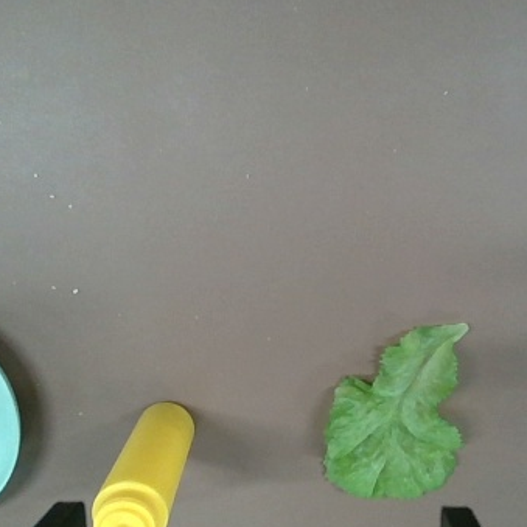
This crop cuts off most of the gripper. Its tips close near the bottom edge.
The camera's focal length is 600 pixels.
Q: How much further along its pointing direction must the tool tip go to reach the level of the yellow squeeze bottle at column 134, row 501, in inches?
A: 7.5 in.
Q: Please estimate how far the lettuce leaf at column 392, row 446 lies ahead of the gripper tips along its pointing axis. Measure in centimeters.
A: 32.7 cm.
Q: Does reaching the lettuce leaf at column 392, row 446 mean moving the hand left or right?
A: Right.
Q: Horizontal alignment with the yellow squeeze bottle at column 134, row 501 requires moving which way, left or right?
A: Left.
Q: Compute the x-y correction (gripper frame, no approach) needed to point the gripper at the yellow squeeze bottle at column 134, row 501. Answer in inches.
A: Left by 3.6 in, down by 3.3 in.
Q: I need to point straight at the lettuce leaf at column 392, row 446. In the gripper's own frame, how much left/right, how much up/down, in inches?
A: Right by 3.3 in, down by 4.0 in.
